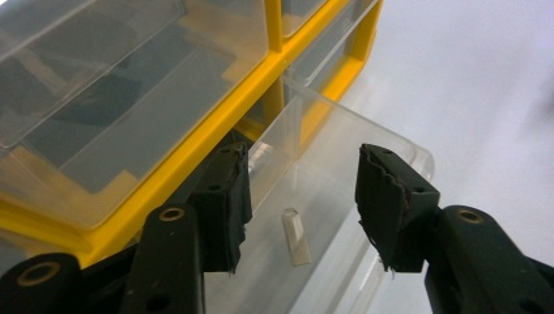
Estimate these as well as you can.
(1) Which of these two is further from the camera: pixel (491, 87), pixel (384, 160)?
Solution: pixel (491, 87)
(2) From the camera, how far is pixel (521, 85) (cm)?
Solution: 28.2
(3) How far is pixel (92, 288) from where the picture was taken (cm)?
Solution: 6.2
